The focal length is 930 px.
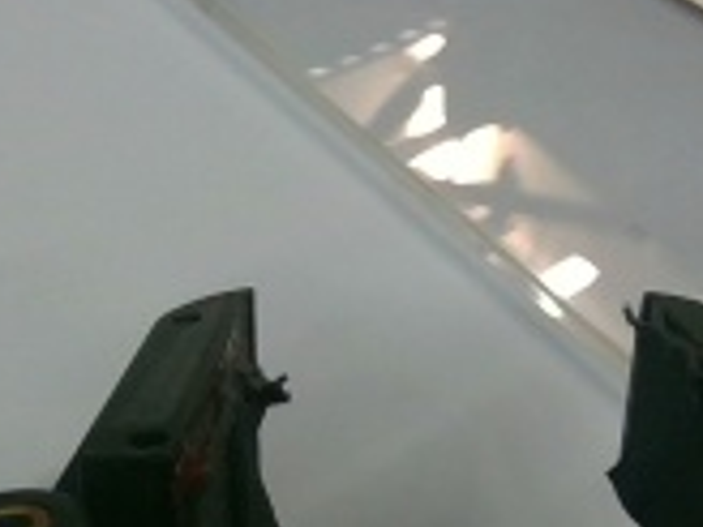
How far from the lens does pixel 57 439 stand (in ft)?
0.460

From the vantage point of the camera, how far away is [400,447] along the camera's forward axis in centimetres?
14.1

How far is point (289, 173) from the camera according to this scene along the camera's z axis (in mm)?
174

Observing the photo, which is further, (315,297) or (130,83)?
(130,83)

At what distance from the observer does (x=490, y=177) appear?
17.5 centimetres

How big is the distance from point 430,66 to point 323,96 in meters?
0.024

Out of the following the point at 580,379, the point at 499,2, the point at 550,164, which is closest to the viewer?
the point at 580,379

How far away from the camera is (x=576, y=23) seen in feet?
0.665

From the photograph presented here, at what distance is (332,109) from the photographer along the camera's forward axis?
18.5 centimetres

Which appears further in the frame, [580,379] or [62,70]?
[62,70]

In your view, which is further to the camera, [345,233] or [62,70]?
[62,70]

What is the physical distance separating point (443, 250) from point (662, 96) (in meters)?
0.061

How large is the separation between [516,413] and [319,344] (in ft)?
0.110

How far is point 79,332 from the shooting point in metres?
0.152

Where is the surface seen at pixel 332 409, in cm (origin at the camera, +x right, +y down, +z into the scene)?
(-0.3, 2.3, 14.5)

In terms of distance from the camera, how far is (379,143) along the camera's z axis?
0.180m

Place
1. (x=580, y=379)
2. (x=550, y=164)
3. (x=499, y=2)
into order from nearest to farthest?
1. (x=580, y=379)
2. (x=550, y=164)
3. (x=499, y=2)

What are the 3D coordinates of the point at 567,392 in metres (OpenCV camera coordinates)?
(0.035, 0.021, 0.147)

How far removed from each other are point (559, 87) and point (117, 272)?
9.5cm

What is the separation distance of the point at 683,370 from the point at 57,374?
0.325 feet

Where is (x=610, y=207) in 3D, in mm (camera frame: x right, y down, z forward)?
(47, -10, 171)

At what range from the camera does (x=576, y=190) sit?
17.3cm
